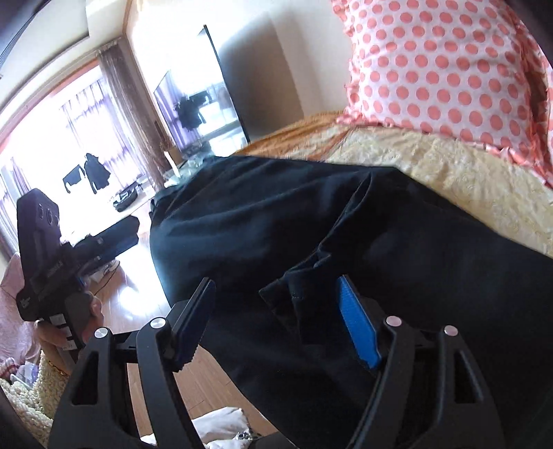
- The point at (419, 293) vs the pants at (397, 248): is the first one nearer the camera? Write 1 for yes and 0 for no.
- 1
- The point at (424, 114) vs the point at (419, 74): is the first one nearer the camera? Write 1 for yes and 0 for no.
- 0
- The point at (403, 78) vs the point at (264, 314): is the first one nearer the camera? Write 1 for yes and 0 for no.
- 0
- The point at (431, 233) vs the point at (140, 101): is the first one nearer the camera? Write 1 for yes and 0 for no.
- 1
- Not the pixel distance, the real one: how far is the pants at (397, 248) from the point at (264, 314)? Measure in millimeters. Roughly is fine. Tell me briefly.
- My estimate is 113 mm.
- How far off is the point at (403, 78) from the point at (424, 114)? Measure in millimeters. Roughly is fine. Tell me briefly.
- ~83 mm
